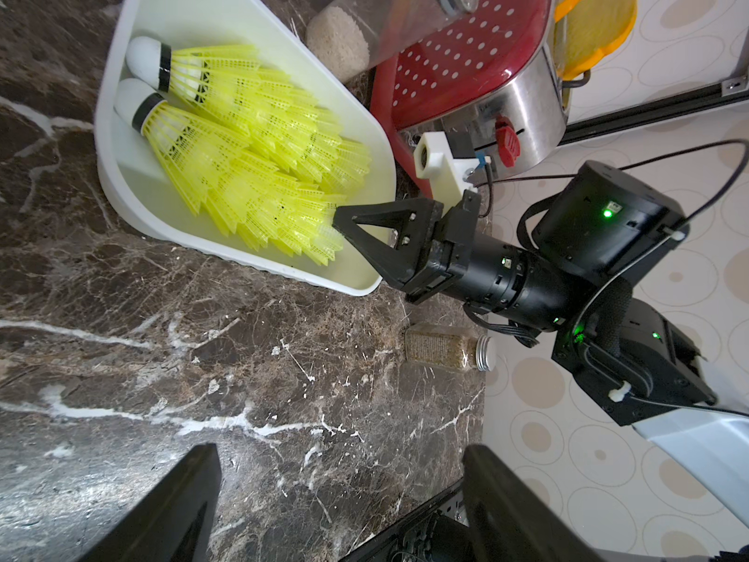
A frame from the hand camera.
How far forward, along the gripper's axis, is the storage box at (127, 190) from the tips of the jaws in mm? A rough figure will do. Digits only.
92
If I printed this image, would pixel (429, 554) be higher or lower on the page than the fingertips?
lower
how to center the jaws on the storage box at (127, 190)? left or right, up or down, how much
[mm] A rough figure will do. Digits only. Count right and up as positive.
[-103, 56]
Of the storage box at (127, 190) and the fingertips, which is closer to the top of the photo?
the storage box at (127, 190)
